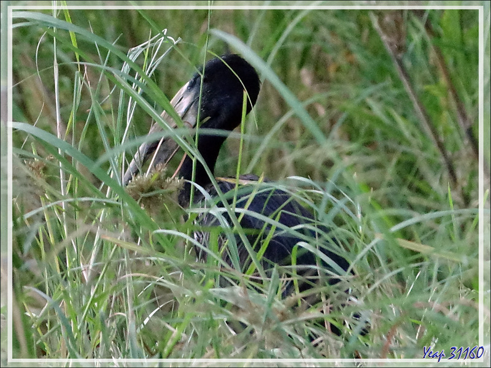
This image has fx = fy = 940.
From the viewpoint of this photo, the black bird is 117.3 centimetres away.
